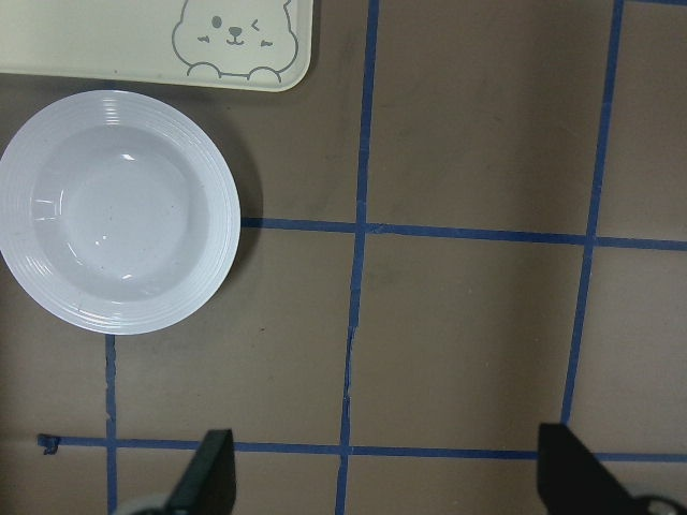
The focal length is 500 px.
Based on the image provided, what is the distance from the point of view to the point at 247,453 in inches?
20.73

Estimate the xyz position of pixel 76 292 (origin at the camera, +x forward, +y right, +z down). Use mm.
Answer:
(465, -256, 36)

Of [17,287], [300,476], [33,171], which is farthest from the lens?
[300,476]

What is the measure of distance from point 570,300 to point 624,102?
0.21 meters

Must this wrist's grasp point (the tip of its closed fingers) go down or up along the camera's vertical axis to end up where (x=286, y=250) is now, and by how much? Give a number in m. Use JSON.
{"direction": "up", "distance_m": 0.064}

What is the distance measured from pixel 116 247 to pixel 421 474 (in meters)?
0.40

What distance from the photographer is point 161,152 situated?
0.46 m

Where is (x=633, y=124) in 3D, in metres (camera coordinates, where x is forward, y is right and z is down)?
(0.495, 0.284, -0.129)

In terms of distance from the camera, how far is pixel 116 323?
0.47m

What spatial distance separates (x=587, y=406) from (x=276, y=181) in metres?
0.41

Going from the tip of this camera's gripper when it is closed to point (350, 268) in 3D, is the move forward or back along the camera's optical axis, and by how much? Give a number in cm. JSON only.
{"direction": "forward", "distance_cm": 34.2}

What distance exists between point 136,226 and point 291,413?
0.807 feet

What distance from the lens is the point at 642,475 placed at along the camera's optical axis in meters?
0.56

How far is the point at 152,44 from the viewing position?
45.7 centimetres

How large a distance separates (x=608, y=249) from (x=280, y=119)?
14.11 inches

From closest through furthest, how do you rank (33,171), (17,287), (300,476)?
(33,171) → (17,287) → (300,476)

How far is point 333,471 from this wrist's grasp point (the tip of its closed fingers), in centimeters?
41.5

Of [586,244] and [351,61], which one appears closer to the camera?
[351,61]

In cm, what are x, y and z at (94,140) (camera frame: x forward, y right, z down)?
(44.9, -23.1, -10.4)

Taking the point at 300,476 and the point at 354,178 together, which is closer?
the point at 354,178

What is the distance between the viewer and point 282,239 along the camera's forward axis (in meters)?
0.49

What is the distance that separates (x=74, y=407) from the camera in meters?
0.51

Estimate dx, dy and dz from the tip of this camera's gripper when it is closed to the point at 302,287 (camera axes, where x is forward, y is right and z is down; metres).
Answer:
(0.343, -0.059, -0.027)

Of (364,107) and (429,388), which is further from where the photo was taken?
(429,388)

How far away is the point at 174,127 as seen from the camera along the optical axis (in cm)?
44.2

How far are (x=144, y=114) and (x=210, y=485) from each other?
1.293 feet

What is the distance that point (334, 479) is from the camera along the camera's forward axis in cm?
53.6
